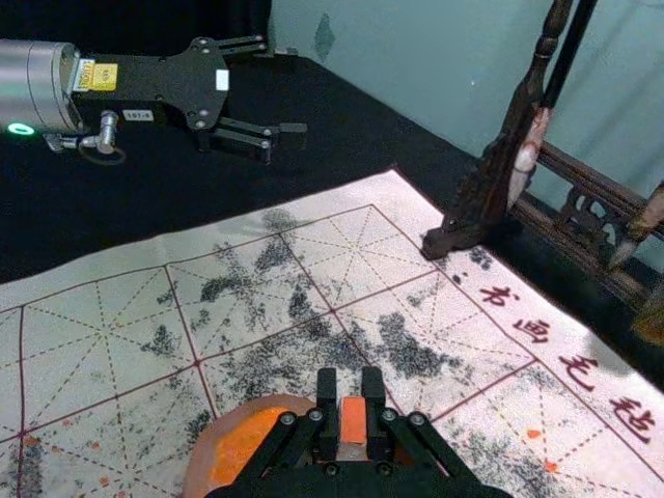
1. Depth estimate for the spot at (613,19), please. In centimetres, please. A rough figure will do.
31 cm.
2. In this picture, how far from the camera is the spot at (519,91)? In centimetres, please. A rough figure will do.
27 cm.
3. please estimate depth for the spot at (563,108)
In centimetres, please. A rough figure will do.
37 cm.
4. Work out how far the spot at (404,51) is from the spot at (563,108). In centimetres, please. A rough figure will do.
23 cm.
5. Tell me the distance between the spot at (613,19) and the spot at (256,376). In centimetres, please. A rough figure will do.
37 cm.
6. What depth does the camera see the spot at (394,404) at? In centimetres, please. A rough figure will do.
24 cm.
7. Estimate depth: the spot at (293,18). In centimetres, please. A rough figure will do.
74 cm.
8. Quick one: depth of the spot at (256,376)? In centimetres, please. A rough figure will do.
26 cm.
